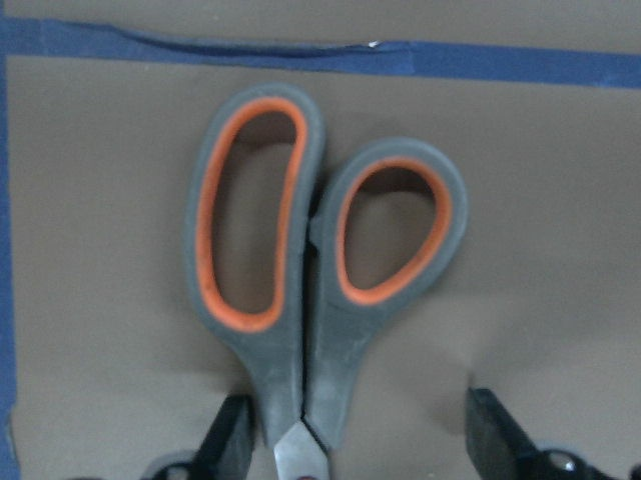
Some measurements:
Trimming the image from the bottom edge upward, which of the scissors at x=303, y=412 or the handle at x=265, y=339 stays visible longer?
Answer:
the handle
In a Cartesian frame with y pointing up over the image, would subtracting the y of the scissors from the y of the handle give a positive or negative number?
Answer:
positive
